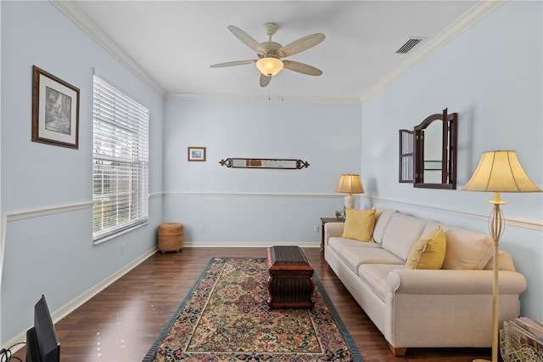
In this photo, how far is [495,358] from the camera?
1.73 m

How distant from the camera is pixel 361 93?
476cm

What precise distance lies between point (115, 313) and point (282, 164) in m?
3.39

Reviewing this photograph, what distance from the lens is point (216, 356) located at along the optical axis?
1943 mm

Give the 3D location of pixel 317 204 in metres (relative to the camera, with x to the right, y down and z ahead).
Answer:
(0.88, 0.44, 5.07)

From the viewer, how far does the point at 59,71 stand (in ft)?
7.75

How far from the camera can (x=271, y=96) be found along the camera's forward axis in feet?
16.1

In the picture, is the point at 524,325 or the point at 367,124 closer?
the point at 524,325

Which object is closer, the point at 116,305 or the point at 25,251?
the point at 25,251

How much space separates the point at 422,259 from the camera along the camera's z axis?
83.4 inches

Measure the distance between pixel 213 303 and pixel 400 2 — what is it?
3.32 m

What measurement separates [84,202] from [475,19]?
13.6ft

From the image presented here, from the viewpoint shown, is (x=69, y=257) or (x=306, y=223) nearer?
(x=69, y=257)

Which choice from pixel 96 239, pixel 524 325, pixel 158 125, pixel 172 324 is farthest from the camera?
pixel 158 125

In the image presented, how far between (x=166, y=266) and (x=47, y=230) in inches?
73.1

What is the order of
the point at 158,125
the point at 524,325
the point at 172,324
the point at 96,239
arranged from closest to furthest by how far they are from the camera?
the point at 524,325 < the point at 172,324 < the point at 96,239 < the point at 158,125

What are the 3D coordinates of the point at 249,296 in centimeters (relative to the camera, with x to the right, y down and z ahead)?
(-23, 126, 289)

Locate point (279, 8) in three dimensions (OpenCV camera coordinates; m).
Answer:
(0.07, -1.55, 2.40)

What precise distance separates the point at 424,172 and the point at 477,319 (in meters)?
1.66

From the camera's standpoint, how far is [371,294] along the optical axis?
232 cm

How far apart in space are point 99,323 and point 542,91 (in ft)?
12.9

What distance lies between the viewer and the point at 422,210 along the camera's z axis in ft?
10.4

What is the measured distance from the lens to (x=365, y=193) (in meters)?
4.93
